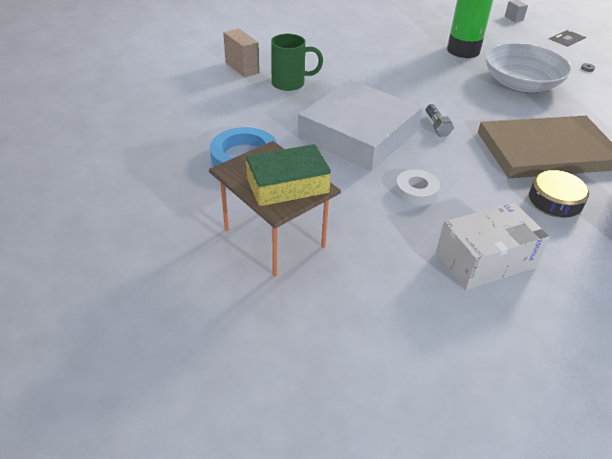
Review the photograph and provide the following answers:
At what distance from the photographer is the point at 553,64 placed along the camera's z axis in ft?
4.014

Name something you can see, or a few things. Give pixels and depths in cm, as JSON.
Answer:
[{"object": "can", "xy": [558, 194], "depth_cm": 88.3}, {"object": "bowl", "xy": [527, 67], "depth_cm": 124.9}]

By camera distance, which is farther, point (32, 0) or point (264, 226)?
point (32, 0)

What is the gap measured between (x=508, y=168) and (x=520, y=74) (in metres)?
0.381

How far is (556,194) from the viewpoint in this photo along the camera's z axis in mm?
883

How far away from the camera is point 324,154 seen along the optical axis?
39.49 inches

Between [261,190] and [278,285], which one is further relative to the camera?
[278,285]

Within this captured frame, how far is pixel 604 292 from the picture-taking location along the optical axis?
30.88 inches

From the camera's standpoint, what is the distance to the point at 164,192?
2.995ft

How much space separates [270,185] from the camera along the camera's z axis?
705 mm

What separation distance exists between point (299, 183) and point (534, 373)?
0.367 m

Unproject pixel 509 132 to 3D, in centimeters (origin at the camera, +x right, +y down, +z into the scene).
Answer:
(36.6, -17.5, 102.7)

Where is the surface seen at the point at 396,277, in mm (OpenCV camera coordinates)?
(126, 67, 792)

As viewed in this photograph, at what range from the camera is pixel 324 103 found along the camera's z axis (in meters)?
1.032

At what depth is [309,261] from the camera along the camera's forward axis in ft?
2.659

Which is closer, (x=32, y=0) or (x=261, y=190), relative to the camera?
(x=261, y=190)

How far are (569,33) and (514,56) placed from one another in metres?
0.263

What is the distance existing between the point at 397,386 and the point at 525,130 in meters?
0.593
